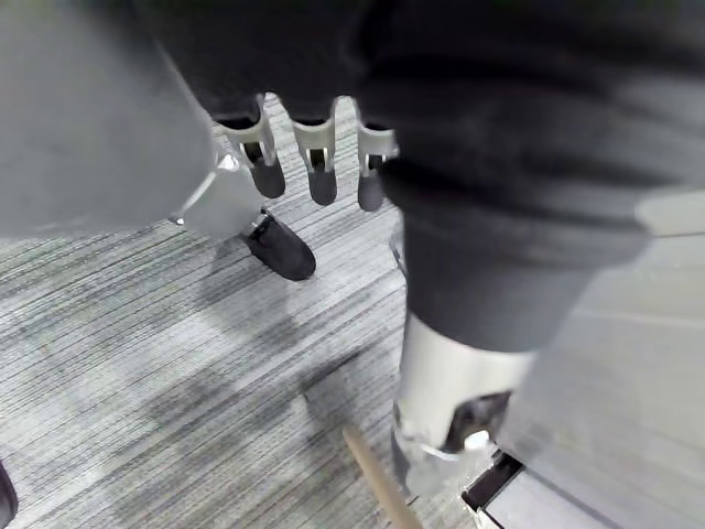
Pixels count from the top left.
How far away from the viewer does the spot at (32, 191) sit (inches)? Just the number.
4.2
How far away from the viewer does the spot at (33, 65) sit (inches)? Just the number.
3.4
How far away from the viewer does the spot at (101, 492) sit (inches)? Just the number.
18.5
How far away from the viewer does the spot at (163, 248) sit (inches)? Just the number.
19.5
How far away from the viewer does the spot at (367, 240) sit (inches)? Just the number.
23.9
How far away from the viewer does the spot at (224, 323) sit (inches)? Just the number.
20.6
